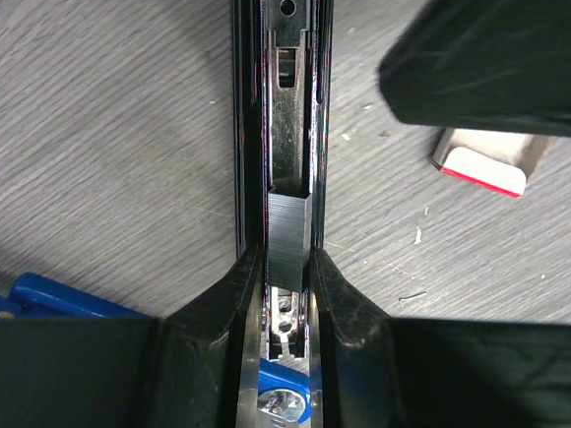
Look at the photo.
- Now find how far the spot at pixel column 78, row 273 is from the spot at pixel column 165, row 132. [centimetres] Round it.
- about 7 cm
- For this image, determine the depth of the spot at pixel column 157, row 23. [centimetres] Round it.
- about 12 cm
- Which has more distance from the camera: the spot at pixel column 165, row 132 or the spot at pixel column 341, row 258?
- the spot at pixel column 341, row 258
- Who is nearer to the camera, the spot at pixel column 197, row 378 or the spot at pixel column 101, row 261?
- the spot at pixel column 197, row 378
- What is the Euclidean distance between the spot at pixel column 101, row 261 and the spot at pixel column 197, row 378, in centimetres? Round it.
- about 13 cm
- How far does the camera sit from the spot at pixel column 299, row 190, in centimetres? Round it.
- about 12 cm
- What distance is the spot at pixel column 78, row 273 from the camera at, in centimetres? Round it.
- about 16 cm
